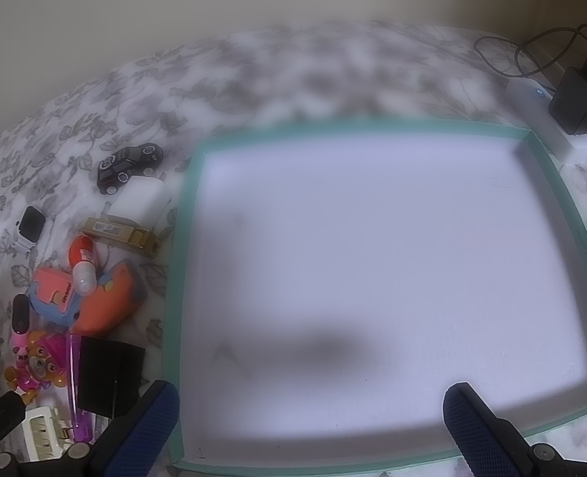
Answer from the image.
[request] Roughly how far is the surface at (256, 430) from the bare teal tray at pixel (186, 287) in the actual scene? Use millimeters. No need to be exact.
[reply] Approximately 101 mm.
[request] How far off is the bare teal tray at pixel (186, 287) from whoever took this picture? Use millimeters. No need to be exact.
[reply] Estimated at 201 mm.
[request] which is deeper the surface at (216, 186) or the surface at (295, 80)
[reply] Farther: the surface at (295, 80)
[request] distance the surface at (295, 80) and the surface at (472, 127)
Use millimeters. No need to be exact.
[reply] About 193 mm.
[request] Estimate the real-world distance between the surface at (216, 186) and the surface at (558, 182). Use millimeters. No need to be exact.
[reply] It comes to 282 mm.
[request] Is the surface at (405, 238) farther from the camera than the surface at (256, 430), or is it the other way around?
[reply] Farther: the surface at (405, 238)
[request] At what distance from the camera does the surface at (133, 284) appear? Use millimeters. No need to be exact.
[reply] Looks like 200 mm.
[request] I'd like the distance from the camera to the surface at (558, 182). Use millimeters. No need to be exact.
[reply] Somewhere near 192 mm.
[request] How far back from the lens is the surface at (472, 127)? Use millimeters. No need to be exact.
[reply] The camera is 227 mm from the surface at (472, 127).
